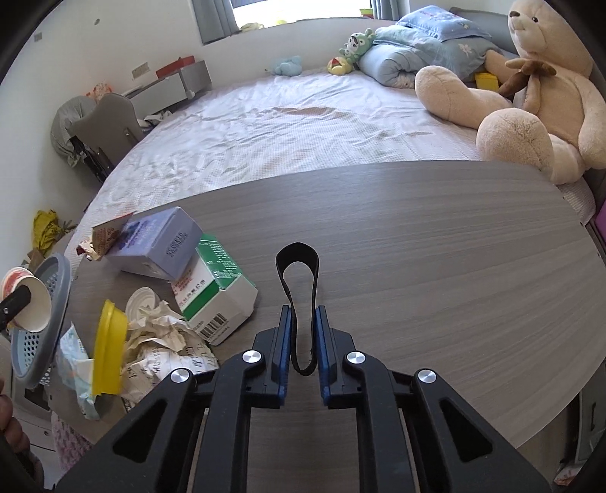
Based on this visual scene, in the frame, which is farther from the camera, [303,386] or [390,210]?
[390,210]

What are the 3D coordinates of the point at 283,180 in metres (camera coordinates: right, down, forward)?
(-0.022, -0.082, 0.252)

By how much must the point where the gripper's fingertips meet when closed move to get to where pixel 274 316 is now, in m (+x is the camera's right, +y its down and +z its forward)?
(-0.022, 0.007, 0.031)

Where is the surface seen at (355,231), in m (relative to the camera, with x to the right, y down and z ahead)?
(0.044, -0.019, 0.193)

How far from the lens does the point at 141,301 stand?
0.18m

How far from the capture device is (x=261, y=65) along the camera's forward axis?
119.3 cm

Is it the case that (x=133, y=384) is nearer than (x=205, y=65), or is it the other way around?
(x=133, y=384)

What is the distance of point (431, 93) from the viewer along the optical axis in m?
0.49

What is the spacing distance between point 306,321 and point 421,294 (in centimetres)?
8.5

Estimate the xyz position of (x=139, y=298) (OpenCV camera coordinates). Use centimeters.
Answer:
(-15.5, 4.2, 17.6)

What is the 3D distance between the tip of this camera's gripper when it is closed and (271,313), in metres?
0.04

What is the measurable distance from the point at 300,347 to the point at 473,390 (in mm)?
124

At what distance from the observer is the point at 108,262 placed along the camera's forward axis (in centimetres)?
22.7

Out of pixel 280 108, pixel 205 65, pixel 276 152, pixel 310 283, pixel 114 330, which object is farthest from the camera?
pixel 205 65

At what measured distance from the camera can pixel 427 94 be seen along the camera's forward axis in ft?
1.67

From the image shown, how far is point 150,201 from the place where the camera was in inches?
18.69

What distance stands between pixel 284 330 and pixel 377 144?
1.595ft

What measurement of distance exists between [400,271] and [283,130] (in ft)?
1.79

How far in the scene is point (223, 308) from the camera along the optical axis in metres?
0.14

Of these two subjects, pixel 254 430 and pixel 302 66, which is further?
pixel 302 66

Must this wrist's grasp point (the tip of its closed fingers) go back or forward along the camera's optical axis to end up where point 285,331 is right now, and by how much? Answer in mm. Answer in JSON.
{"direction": "back", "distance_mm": 35}

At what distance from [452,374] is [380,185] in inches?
7.36

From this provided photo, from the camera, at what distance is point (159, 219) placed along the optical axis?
5.78 inches

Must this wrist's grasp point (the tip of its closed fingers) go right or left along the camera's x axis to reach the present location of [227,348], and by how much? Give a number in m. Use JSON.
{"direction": "left", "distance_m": 0.055}

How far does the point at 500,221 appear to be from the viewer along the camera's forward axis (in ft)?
0.57

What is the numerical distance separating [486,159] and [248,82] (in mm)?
1422

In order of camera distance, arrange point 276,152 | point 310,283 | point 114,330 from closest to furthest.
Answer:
1. point 114,330
2. point 310,283
3. point 276,152
